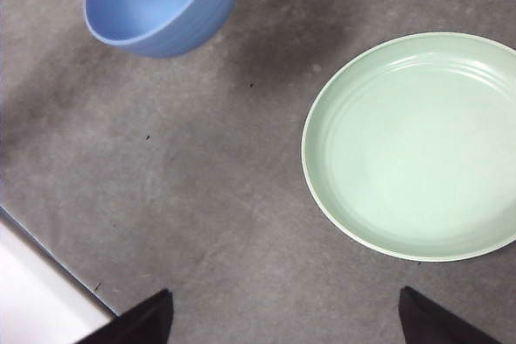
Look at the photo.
Would the NumPy slice img[:, :img.shape[1] // 2] include the white floor strip?
yes
With the camera held level facing south, which way from centre lies the white floor strip, east or west?
east
